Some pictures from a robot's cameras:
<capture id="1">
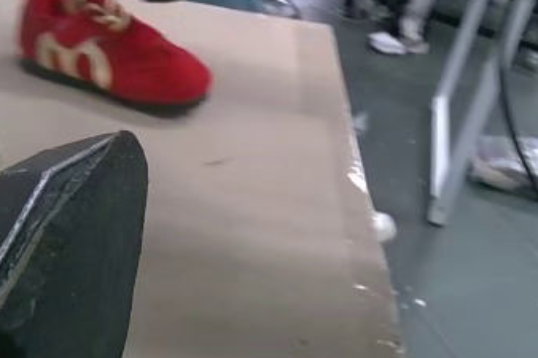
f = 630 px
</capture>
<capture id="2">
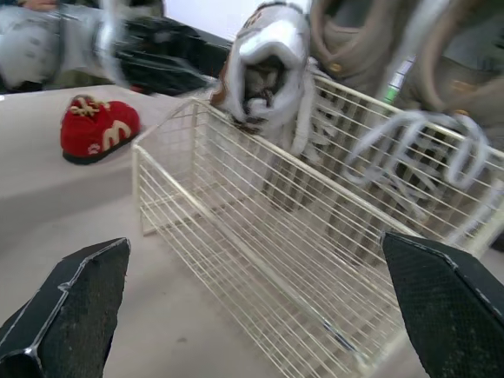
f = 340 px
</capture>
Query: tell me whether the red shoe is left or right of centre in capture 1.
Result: Left
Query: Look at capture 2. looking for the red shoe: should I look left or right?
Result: Left
